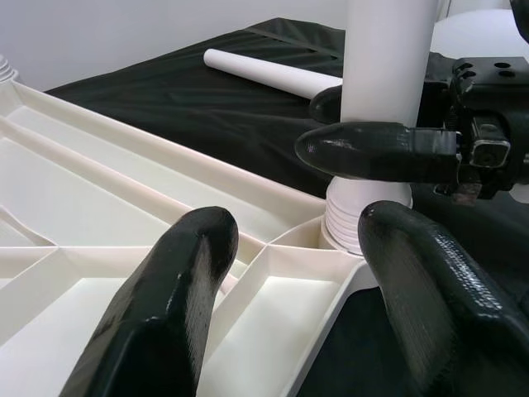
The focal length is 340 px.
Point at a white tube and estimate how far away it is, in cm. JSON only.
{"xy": [298, 82], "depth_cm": 37.9}
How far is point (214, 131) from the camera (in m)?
0.342
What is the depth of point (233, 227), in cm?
9.9
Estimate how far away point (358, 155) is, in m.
0.144
